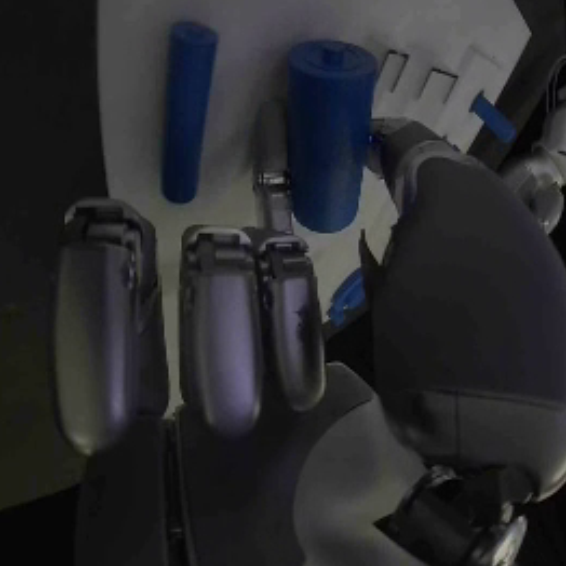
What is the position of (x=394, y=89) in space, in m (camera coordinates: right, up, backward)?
(0.058, 0.080, -0.129)

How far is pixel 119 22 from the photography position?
0.202 feet

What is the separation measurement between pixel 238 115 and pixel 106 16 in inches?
2.33

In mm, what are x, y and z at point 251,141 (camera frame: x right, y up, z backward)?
(-15, 49, -121)

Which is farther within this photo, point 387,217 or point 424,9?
point 387,217

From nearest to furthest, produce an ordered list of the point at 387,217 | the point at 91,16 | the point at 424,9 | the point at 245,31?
the point at 91,16
the point at 245,31
the point at 424,9
the point at 387,217

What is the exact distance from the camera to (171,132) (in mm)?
84

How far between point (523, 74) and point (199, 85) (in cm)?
45.2

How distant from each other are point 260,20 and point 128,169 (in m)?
0.065

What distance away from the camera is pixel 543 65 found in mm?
308

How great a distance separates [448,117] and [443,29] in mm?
83

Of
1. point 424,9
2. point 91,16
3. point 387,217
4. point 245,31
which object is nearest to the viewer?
point 91,16

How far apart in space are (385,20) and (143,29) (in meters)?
0.109

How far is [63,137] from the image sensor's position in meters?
0.076

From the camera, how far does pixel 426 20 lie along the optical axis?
0.391 feet

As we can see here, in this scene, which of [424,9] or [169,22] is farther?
[424,9]

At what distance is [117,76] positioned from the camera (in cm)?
7.2

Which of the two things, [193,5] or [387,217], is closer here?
[193,5]

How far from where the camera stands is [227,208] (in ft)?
0.461

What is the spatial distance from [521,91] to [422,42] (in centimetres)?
36.7

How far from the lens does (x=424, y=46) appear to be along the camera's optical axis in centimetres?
13.3

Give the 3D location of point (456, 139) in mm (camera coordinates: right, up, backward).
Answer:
(180, 113, -248)

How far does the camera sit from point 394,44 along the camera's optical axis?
0.121 metres
